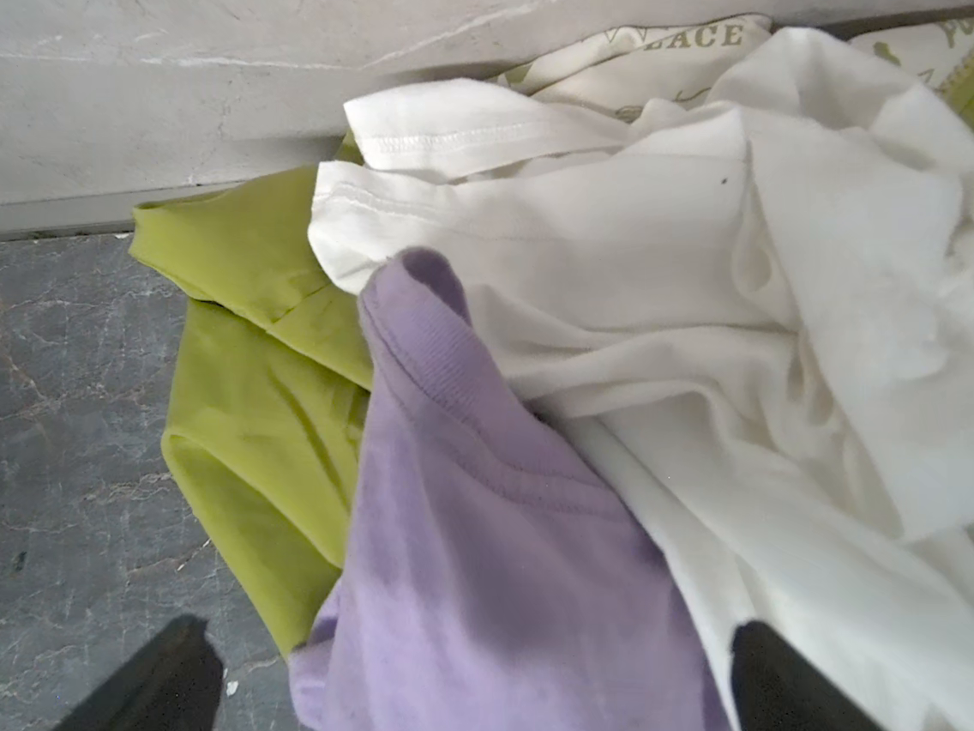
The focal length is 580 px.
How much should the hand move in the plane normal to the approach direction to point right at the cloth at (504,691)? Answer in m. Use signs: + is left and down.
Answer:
[-0.008, 0.033]
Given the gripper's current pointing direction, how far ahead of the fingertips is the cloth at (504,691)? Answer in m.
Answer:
0.013
